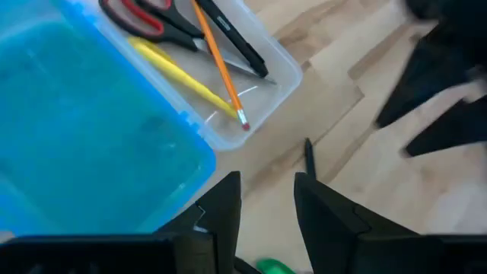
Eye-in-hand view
Measuring the gap starting at the gripper and ending at the yellow pencil located at [149, 50], which direction would the ruler point, from the camera's view, right or left? left
Swiping the yellow pencil located at [149, 50] away from the gripper: left or right, from the camera's view? left
If I rotate the picture 270 degrees clockwise, is the gripper below or above the orange pencil located at [205, 27]? above
